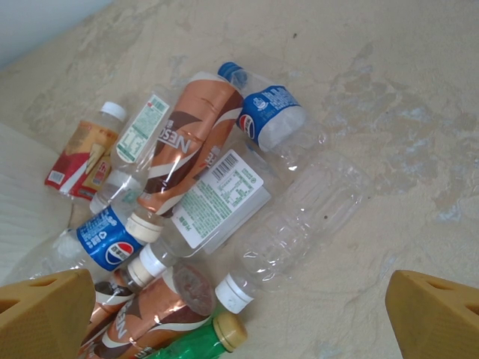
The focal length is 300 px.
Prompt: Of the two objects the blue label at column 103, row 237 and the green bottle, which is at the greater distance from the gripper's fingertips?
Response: The blue label

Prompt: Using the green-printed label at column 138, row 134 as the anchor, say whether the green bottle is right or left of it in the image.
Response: Right

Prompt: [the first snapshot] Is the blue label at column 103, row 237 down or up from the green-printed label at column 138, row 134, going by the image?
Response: Down

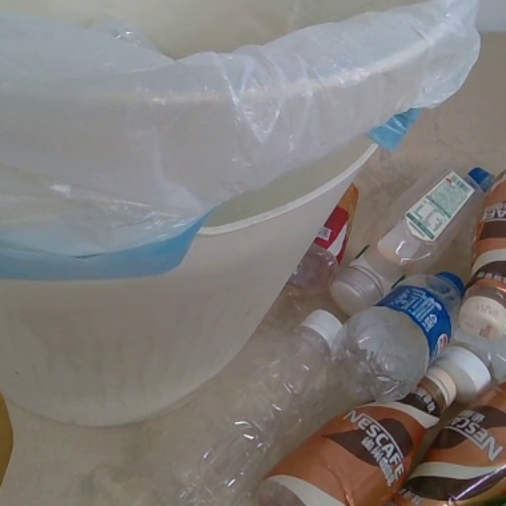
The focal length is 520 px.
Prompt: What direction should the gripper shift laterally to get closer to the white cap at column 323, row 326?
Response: Right

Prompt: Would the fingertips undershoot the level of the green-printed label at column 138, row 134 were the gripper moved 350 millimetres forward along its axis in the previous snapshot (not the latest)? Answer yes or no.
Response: No

